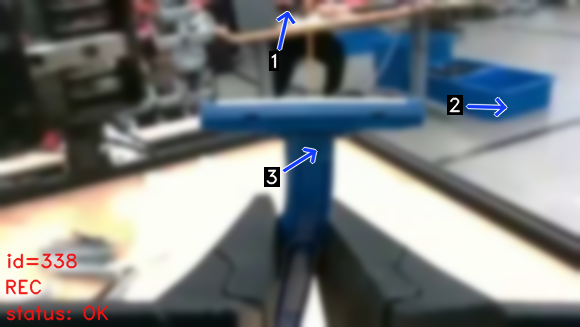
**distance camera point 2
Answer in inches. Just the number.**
115.0

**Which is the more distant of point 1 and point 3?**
point 1

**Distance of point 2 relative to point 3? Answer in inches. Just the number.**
124.8

